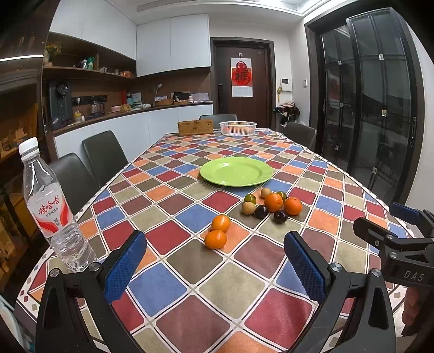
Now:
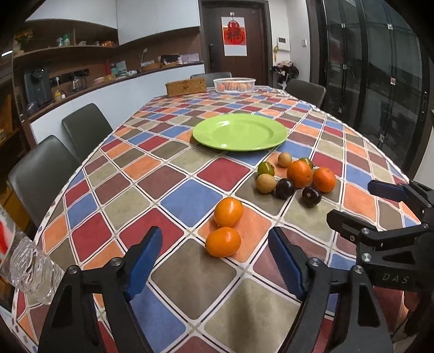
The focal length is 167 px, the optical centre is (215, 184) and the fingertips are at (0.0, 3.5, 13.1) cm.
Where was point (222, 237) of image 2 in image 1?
[214, 235]
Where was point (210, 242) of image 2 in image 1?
[207, 238]
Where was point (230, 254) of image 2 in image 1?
[219, 247]
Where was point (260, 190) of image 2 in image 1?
[244, 213]
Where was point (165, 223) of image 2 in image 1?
[178, 229]
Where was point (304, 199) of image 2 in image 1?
[275, 219]
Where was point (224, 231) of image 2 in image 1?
[216, 232]
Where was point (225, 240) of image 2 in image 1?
[216, 238]
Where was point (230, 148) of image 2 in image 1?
[227, 184]
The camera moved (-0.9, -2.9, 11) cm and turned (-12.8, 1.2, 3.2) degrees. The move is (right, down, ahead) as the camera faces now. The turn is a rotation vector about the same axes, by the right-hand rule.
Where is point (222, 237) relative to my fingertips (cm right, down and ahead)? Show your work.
Match in image 1: (214, 235)
Lens distortion: small
Corrected for the turn = (214, 235) rotated by (12.8, -1.2, -3.2) degrees = (212, 196)
Disparity in y = 196 − 237 = -41 px
Pixels from centre = 196 − 184 = 12 px
Depth = (focal length × move down − pixels from centre × move ahead) / disparity = (167 × (-2.9) − 12 × 11) / (-41) = (-484.3 − 132) / (-41) = -616.3 / (-41) = 15.0 cm
Right of the camera = (x − centre x) × depth / focal length = (222 − 215) × 15.0 / 167 = 0.6 cm
Down from the camera = (y − centre y) × depth / focal length = (237 − 184) × 15.0 / 167 = 4.8 cm
From the fingertips = (right, down, depth) − fingertips = (0.6, 4.8, 15.0) − (0.0, 3.5, 13.1) = (0.6, 1.3, 1.9) cm
Between the fingers? no
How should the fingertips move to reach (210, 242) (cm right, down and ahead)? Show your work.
Match in image 1: (207, 238)
Lens distortion: small
Corrected for the turn = (207, 238) rotated by (12.8, -1.2, -3.2) degrees = (206, 199)
Disparity in y = 199 − 242 = -43 px
Pixels from centre = 199 − 184 = 15 px
Depth = (focal length × move down − pixels from centre × move ahead) / disparity = (167 × (-2.9) − 15 × 11) / (-43) = (-484.3 − 165) / (-43) = -649.3 / (-43) = 15.1 cm
Right of the camera ≈ -0.4 cm
Down from the camera ≈ 5.4 cm
From the fingertips = (right, down, depth) − fingertips = (-0.4, 5.4, 15.1) − (0.0, 3.5, 13.1) = (-0.4, 1.9, 2.0) cm
Between the fingers? no
